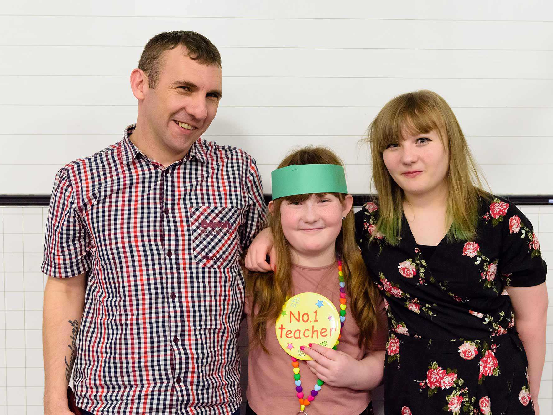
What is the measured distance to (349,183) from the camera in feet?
6.19

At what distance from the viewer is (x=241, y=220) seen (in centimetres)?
149

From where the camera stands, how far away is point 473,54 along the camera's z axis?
1.86m

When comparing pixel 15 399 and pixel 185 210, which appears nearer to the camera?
pixel 185 210

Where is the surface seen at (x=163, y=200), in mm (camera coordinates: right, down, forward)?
(-324, -20, 1397)

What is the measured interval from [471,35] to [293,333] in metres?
1.30

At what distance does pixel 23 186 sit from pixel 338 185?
118cm

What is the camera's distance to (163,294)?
1.36 metres

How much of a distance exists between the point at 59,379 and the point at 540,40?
6.68 ft

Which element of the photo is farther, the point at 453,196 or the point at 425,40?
the point at 425,40

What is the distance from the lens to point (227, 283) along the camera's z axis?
1.43 m

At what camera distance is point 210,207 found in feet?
4.68

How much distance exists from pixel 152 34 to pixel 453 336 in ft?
4.70

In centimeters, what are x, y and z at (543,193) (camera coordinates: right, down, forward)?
(103, -5, 191)

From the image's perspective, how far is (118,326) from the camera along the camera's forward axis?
1356 mm

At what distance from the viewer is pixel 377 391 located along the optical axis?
6.26 feet

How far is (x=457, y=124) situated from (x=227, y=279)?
81 cm

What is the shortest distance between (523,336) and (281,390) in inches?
30.0

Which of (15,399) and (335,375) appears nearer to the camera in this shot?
(335,375)

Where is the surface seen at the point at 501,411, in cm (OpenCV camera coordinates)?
(64, 58, 140)

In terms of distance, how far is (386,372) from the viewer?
1.48 metres
